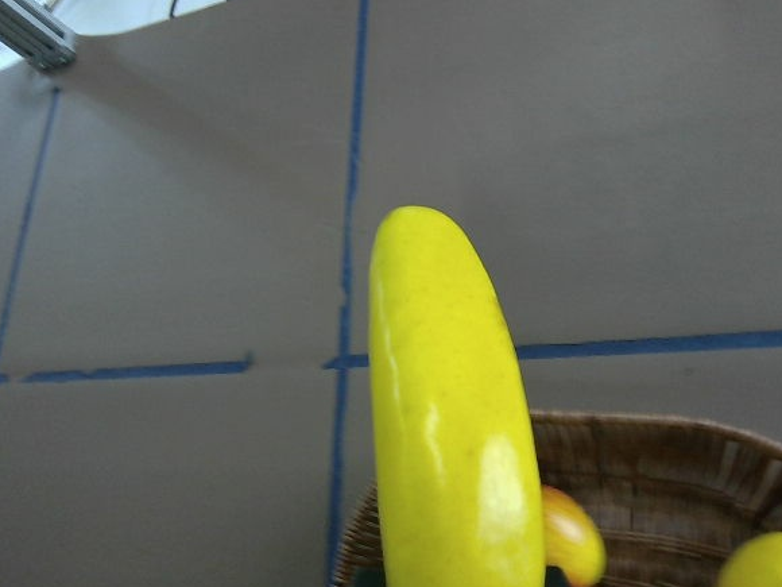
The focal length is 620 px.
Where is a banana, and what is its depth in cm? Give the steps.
Pixel: (455, 439)
Opposite edges: (373, 406), (523, 396)
Apparent span = sqrt((523 - 373)^2 + (406 - 396)^2) = 150 px
True span: about 3.4 cm
Distance from the camera = focal length * true span / apparent span = 620 * 3.4 / 150 = 14.1 cm
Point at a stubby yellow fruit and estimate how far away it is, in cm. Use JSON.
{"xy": [778, 563], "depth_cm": 28.9}
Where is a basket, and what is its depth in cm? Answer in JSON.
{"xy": [676, 491], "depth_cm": 36.2}
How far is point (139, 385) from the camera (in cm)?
55.0
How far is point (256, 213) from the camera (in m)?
0.564
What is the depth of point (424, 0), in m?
0.575
